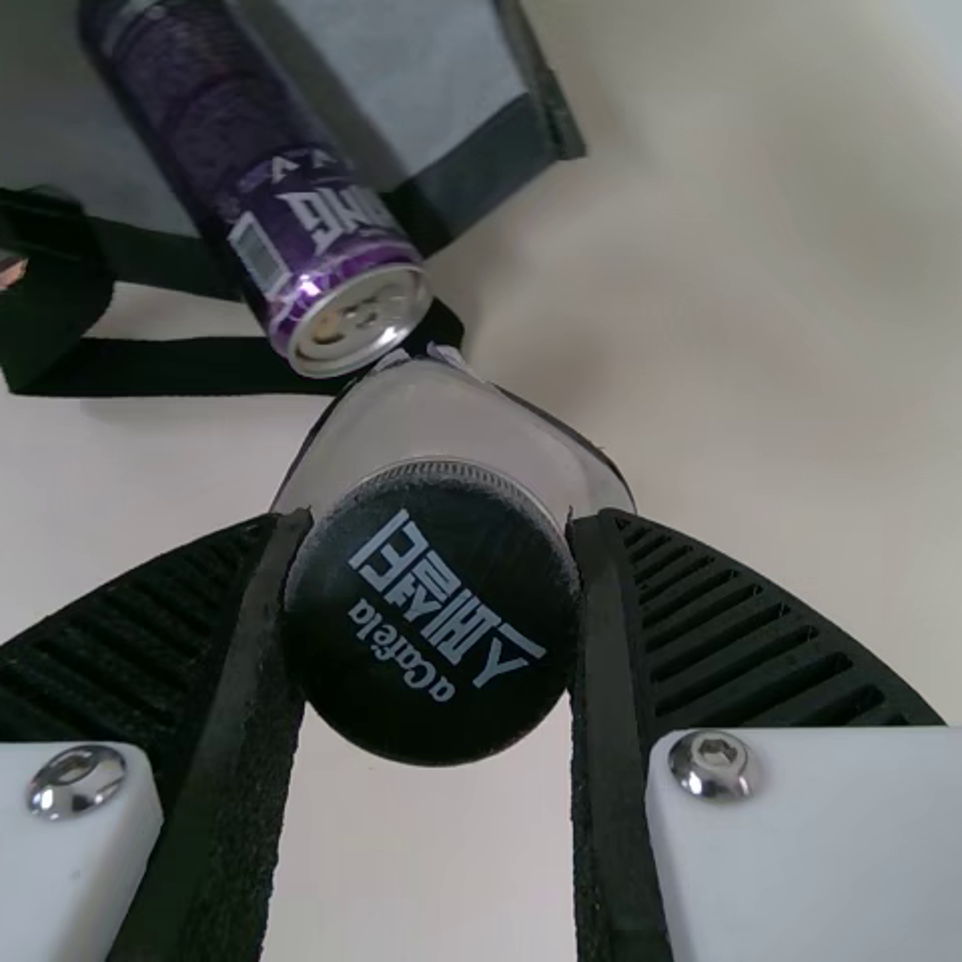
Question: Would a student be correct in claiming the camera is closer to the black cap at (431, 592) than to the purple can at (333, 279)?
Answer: Yes

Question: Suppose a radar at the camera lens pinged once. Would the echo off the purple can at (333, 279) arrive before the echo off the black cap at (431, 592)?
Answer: No

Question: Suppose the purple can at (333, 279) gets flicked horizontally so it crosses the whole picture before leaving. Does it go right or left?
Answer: Right

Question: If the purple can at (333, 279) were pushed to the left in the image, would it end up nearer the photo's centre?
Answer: No

